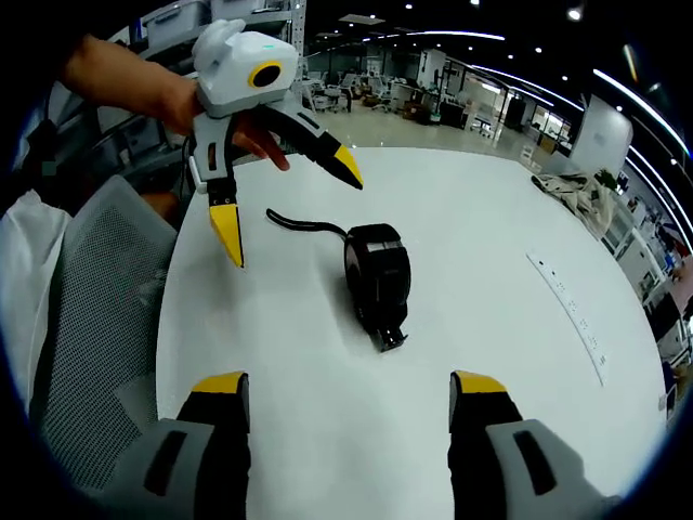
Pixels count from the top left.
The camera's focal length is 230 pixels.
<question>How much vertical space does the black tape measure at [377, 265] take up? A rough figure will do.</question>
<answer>3 inches</answer>
